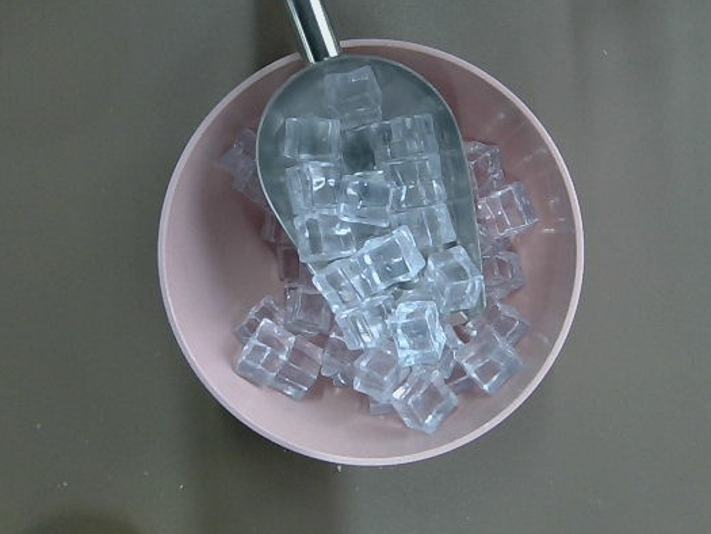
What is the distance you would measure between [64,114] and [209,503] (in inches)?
10.30

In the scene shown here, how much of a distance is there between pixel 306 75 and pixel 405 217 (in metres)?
0.081

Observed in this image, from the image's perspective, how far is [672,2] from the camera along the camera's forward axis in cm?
37.6

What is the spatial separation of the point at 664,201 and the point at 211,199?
0.269 meters

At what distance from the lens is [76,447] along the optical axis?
15.91 inches

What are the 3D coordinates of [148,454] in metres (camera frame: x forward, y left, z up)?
(0.401, 0.129, -0.117)

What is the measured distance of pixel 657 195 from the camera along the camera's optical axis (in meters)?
0.377

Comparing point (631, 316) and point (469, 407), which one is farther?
point (631, 316)

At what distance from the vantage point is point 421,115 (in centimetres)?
29.6

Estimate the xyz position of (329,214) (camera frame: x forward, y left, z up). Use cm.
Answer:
(30.7, 1.3, 2.6)

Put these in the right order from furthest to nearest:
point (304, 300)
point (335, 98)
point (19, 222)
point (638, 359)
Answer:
point (19, 222) > point (638, 359) > point (304, 300) > point (335, 98)

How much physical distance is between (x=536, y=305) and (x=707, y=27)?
0.709 feet

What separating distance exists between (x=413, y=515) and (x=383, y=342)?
5.60 inches

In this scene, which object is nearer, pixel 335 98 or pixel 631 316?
pixel 335 98

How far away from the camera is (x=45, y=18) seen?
15.97 inches

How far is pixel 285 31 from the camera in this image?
0.395 meters

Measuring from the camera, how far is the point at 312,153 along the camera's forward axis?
0.306m

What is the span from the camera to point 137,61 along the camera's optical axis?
1.317 feet

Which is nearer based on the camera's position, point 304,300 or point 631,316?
point 304,300

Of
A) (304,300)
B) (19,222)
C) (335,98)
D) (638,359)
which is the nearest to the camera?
(335,98)

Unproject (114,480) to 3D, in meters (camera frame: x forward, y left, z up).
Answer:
(0.402, 0.150, -0.133)

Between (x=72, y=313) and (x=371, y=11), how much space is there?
0.881 ft

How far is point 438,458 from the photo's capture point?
0.387m
